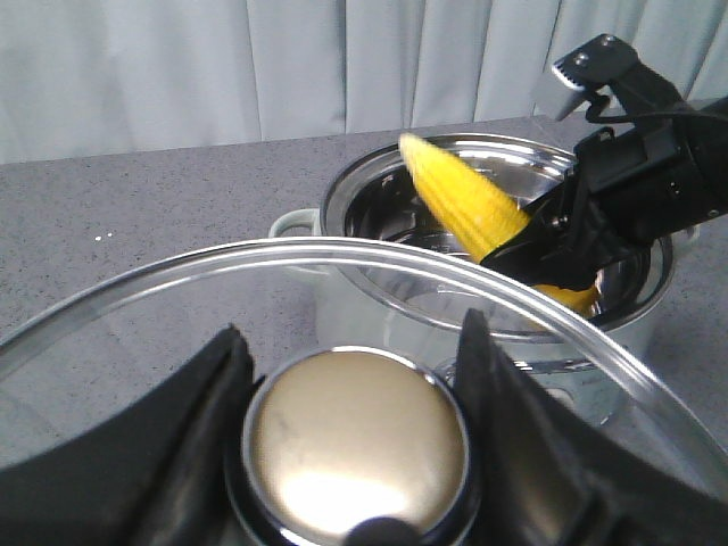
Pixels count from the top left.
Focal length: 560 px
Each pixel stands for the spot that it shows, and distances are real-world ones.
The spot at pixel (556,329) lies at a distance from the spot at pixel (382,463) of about 11.2 cm.
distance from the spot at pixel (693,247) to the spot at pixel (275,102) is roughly 50.5 cm
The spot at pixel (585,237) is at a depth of 30.9 cm.
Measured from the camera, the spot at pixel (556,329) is 18.4 cm away.
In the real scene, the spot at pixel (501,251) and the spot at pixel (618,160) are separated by 8.6 cm, point to point.
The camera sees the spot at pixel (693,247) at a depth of 56.7 cm.
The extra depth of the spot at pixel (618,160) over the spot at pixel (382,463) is 21.4 cm.
